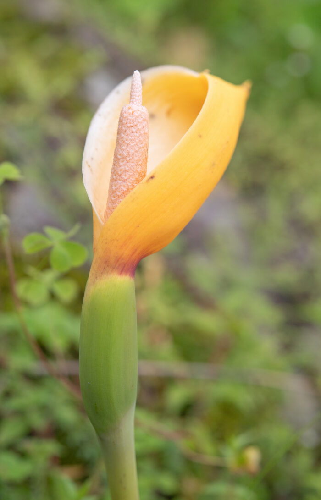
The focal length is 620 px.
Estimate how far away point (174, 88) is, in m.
0.24
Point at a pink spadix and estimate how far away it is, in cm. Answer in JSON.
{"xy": [129, 148], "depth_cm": 20.9}
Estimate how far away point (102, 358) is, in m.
0.19
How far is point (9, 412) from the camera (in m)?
0.30
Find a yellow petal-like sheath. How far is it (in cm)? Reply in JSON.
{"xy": [178, 170], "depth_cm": 19.0}
